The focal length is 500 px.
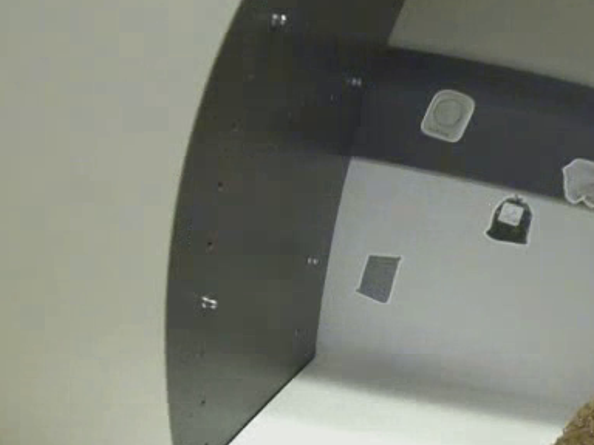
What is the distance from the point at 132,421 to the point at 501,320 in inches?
13.76

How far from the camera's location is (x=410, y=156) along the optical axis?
1.455 feet

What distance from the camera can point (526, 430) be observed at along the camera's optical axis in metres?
0.34

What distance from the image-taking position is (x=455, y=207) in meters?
0.43

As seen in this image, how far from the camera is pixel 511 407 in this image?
1.272 feet

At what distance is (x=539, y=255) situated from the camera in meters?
0.41

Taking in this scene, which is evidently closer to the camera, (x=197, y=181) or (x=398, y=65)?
(x=197, y=181)

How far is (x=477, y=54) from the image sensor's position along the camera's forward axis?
0.42 metres

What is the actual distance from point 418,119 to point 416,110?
10 millimetres

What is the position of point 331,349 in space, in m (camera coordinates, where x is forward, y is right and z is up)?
(0.485, 0.031, -0.143)

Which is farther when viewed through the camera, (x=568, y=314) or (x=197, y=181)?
(x=568, y=314)

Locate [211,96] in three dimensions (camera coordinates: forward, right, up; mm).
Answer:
(214, -43, 62)

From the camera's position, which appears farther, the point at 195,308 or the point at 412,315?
the point at 412,315

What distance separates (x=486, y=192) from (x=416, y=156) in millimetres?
74

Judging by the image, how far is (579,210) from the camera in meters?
0.39

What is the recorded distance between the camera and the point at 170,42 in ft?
0.57

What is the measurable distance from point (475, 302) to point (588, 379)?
0.478 feet

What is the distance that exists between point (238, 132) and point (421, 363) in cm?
32.5

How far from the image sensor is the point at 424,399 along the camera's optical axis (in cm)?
40.0

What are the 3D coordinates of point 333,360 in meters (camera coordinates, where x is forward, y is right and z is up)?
(0.483, 0.031, -0.155)

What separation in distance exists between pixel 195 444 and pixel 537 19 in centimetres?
46.6
